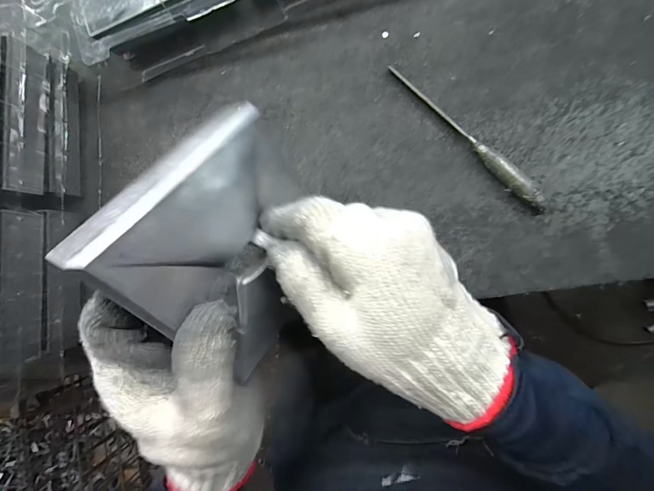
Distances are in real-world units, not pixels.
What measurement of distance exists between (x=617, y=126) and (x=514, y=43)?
0.109 m

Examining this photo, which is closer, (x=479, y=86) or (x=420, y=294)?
(x=420, y=294)

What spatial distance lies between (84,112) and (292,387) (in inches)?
14.67

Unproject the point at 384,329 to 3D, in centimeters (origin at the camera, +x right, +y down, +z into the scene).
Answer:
(2.7, 3.9, 15.0)

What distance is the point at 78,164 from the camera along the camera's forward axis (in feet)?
1.108

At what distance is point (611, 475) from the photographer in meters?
0.176

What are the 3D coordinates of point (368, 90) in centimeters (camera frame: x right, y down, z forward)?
(3.9, -14.4, 29.1)

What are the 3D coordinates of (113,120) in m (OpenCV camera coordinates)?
(-0.221, -0.130, 0.327)

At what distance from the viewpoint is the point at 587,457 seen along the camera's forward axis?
17.6 centimetres

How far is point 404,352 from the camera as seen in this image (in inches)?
5.98

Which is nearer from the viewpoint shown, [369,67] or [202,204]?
[202,204]

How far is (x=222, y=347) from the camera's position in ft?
0.562

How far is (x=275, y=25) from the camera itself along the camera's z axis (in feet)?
0.998

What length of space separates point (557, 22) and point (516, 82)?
58mm

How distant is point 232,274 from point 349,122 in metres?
0.181

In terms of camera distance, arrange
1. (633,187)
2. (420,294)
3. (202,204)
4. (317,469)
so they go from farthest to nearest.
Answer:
(317,469) → (633,187) → (202,204) → (420,294)

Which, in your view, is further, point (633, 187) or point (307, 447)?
point (307, 447)

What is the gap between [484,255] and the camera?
0.276m

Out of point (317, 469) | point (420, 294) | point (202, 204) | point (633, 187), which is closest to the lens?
point (420, 294)

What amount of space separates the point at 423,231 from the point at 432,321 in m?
0.044

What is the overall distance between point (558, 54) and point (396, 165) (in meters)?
0.162

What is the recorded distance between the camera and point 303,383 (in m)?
0.366

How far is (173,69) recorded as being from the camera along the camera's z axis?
32.2 centimetres
